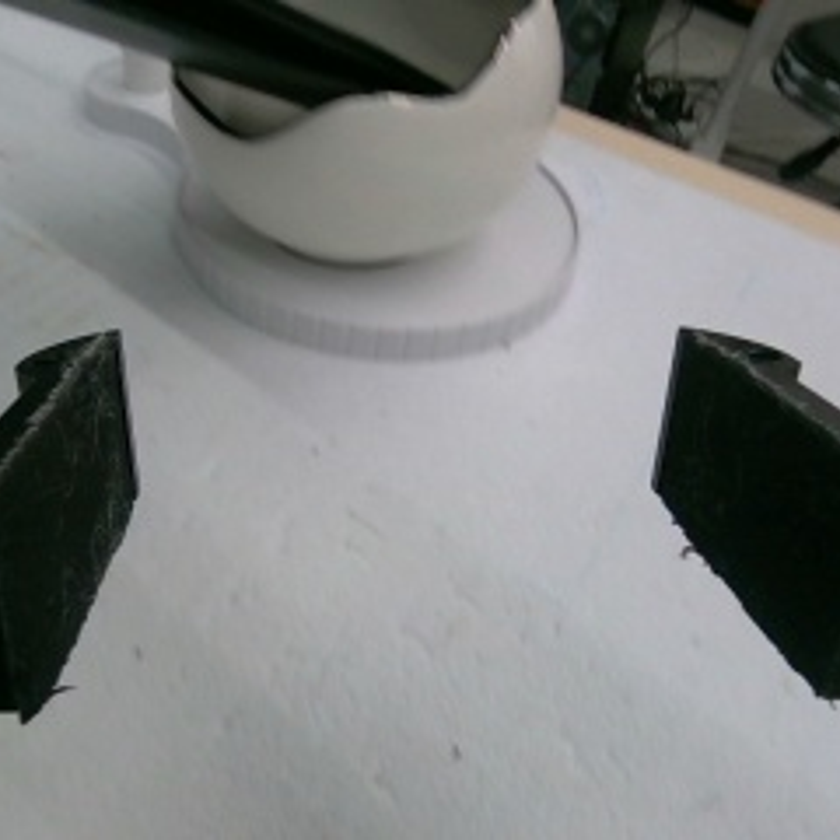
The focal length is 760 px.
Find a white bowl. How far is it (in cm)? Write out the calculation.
Pixel: (369, 180)
Edge pixels: (204, 181), (554, 113)
Size in the image = sqrt((554 - 204)**2 + (181 - 113)**2) = 357 px
True size ~ 11.6 cm
Depth = focal length * true size / size in the image = 760 * 11.6 / 357 = 24.7 cm
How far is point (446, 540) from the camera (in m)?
0.219
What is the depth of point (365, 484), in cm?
23.0
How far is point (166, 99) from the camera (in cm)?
36.0
